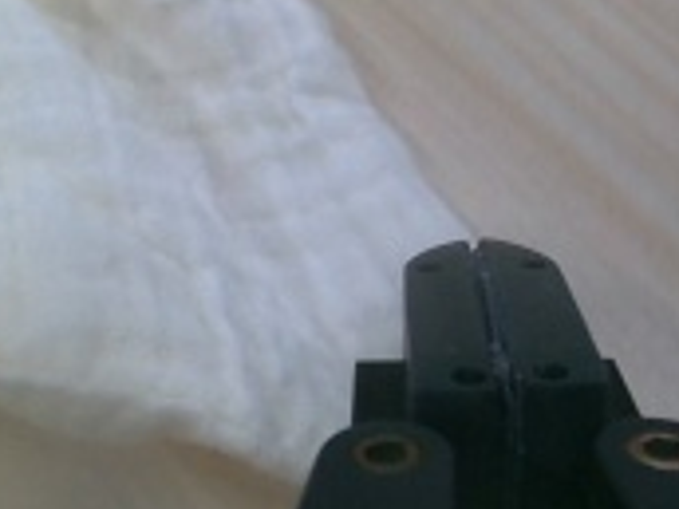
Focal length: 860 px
Prompt: How far from the camera would you say point <282, 53> is?
Response: About 11.7cm.

Prompt: Which is nearer in depth, point <333, 9> or point <104, 92>?
Response: Point <104, 92>.

Prompt: For this image, determine the depth of point <234, 191>.
Response: About 10.3cm.

Prompt: how far apart point <294, 282> and point <104, 92>
Response: About 3.7cm.

